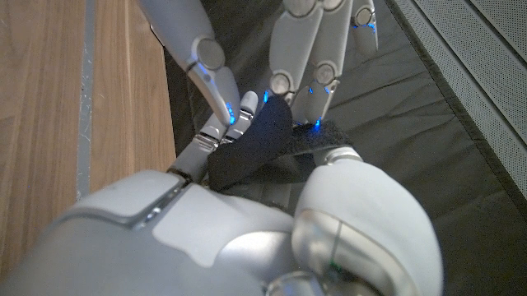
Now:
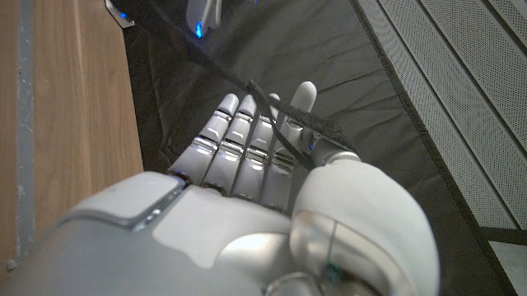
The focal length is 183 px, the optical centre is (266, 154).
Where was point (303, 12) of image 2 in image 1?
hidden
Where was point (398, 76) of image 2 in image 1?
[445, 78]
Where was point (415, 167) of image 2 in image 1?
[471, 181]
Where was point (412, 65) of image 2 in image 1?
[457, 66]
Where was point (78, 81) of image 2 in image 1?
[127, 95]
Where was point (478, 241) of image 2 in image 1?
out of view
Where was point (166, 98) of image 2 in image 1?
[200, 108]
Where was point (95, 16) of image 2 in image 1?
[142, 37]
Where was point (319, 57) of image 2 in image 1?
[352, 62]
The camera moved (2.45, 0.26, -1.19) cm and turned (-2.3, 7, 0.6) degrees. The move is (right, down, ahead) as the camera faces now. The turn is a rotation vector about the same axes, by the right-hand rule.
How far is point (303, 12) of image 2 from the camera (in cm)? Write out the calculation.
Match in image 1: hidden, so can't triangulate
Estimated depth ≈ 67.2 cm
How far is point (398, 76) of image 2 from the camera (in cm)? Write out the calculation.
Match in image 1: (445, 78)
Lens distortion: small, but non-square pixels can throw off triangulation
Estimated depth ≈ 62.7 cm
